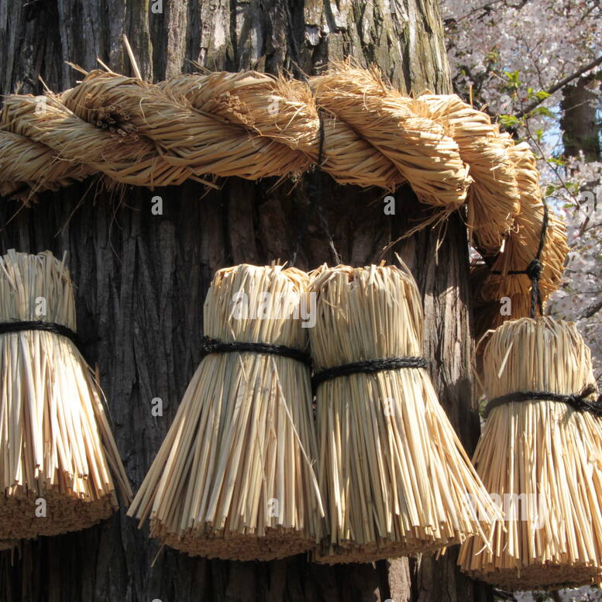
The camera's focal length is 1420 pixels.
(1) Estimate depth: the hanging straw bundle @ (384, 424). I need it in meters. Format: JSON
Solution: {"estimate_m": 1.99}
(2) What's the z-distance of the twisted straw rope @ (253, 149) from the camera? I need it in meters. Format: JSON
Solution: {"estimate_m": 2.09}
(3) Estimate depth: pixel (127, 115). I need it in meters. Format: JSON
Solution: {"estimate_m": 2.10}
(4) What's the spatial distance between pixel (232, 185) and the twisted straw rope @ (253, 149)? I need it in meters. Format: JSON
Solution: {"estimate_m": 0.10}
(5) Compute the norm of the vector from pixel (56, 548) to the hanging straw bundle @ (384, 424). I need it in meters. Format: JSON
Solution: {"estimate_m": 0.55}
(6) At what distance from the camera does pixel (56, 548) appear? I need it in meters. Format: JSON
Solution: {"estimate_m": 2.14}
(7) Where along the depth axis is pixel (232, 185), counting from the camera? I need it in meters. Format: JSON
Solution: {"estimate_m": 2.17}
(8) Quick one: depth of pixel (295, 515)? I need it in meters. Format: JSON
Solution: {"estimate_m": 1.92}
